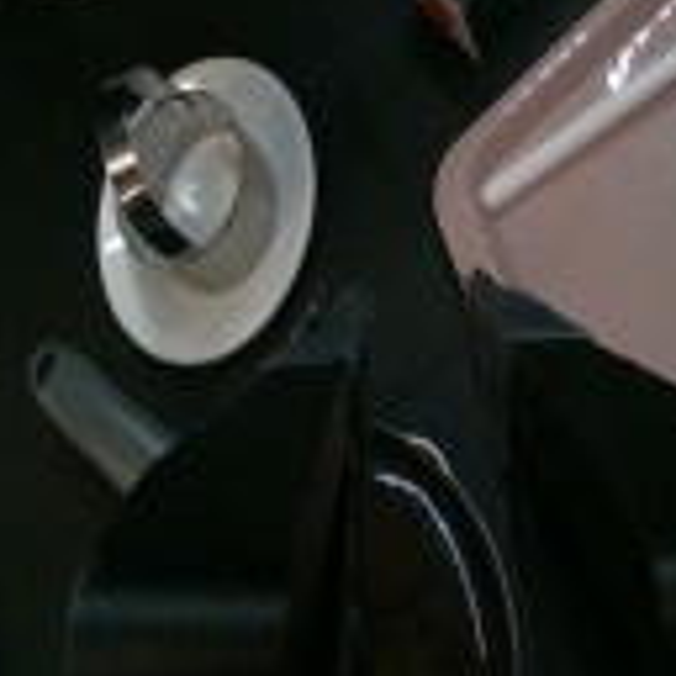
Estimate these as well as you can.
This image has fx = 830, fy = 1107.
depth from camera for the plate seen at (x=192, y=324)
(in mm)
around 338 mm

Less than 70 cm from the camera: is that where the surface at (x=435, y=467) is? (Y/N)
Y

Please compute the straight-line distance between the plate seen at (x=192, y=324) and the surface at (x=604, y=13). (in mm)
around 184 mm

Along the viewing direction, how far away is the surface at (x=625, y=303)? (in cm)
around 28 cm

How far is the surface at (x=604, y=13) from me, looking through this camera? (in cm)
around 30 cm

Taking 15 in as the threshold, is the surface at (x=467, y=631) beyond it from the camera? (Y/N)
N

